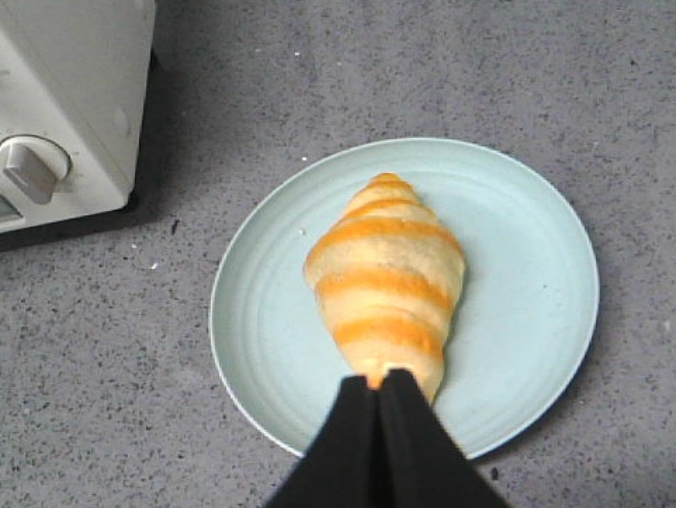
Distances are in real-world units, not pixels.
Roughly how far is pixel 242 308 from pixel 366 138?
5.73 inches

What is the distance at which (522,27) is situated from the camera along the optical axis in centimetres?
48.7

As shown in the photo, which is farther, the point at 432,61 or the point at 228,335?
the point at 432,61

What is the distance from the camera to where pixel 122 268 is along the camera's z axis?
1.424 ft

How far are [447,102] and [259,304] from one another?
0.188 metres

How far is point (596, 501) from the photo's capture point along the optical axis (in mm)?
299

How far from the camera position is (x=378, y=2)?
21.14 inches

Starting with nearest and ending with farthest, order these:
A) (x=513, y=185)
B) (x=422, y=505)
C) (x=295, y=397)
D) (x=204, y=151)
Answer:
(x=422, y=505)
(x=295, y=397)
(x=513, y=185)
(x=204, y=151)

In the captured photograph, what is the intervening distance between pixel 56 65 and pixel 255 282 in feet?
0.495

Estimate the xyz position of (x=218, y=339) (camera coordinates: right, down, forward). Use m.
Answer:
(-0.061, 0.044, 0.361)

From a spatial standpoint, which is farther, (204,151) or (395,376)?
(204,151)

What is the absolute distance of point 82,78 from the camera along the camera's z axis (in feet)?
1.256

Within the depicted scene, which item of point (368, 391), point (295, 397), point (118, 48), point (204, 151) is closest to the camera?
point (368, 391)

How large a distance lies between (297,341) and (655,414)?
0.180 metres

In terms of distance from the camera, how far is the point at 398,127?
0.455 metres

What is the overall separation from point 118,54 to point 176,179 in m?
0.085

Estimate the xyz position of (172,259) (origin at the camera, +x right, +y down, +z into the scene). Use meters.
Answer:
(-0.101, 0.003, 0.431)

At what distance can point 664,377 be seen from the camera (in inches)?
12.72

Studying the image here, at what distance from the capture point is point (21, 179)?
0.369m

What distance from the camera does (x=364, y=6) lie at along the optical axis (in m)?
0.538

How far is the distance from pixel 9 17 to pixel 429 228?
0.718ft

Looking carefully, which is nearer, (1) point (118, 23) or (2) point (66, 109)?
(2) point (66, 109)

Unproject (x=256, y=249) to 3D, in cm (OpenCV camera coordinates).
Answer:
(-4.7, -0.2, 40.0)
